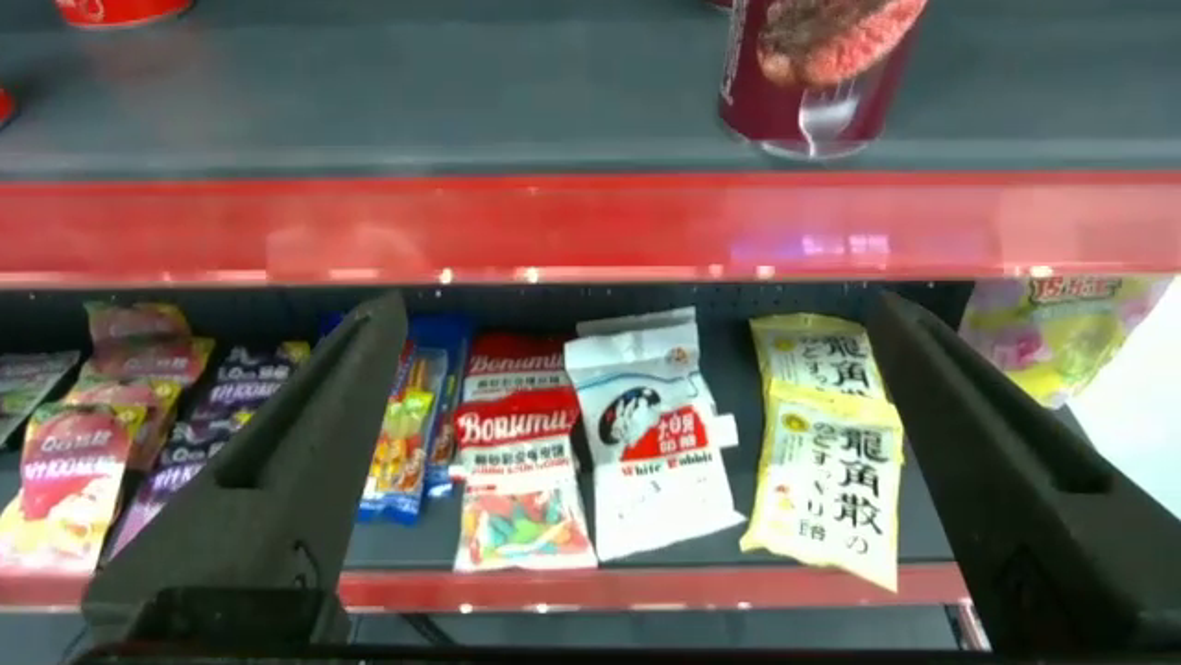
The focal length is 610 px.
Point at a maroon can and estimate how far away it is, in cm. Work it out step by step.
Pixel: (818, 48)
Edges: (724, 80), (899, 80)
Apparent size = 899 - 724 = 175 px
True size ~ 6.0 cm
Depth = focal length * true size / apparent size = 610 * 6.0 / 175 = 20.9 cm
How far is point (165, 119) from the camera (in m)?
0.260
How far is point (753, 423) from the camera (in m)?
0.628
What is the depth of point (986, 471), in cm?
8.8
